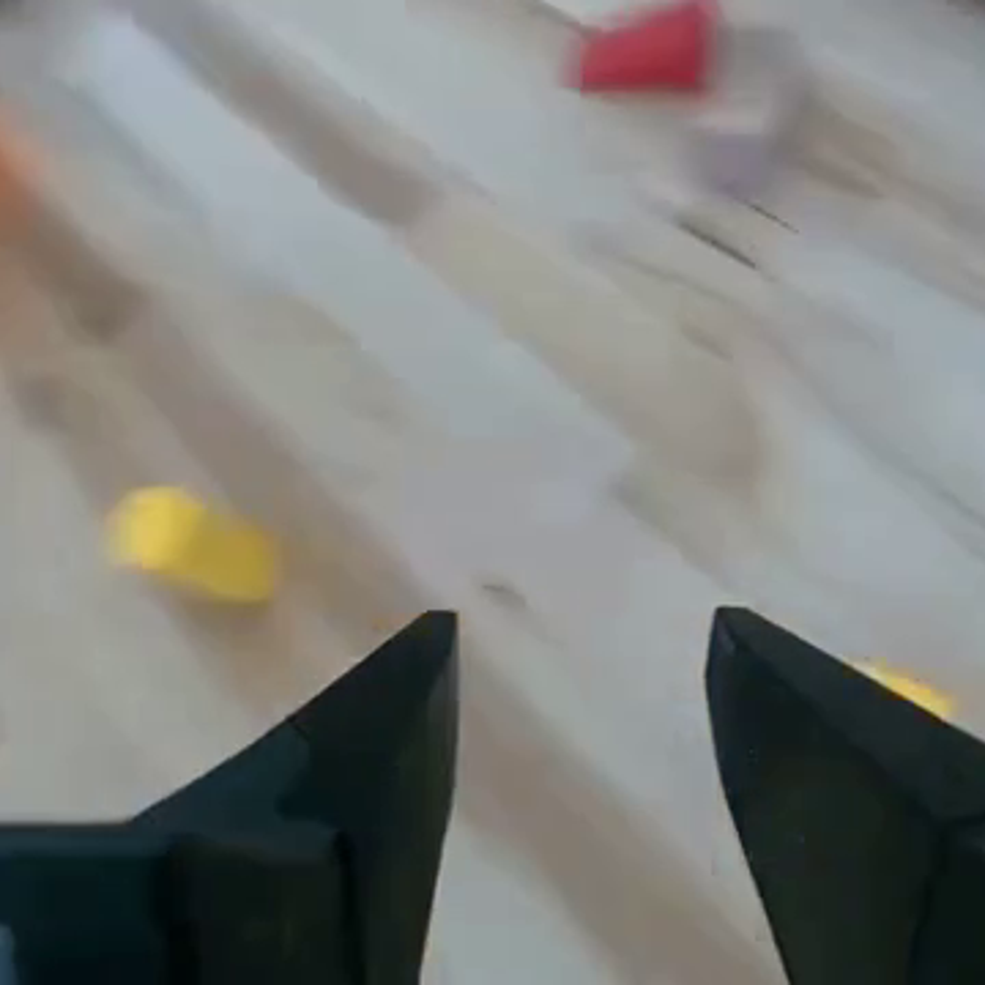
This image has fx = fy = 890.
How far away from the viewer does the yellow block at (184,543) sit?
30.0 cm
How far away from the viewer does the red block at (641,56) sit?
36.1 cm
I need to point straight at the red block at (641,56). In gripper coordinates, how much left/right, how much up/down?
right: 4.6 cm, up: 10.0 cm
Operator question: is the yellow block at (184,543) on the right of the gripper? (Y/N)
N
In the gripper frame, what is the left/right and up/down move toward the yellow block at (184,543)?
left: 11.8 cm, down: 6.2 cm
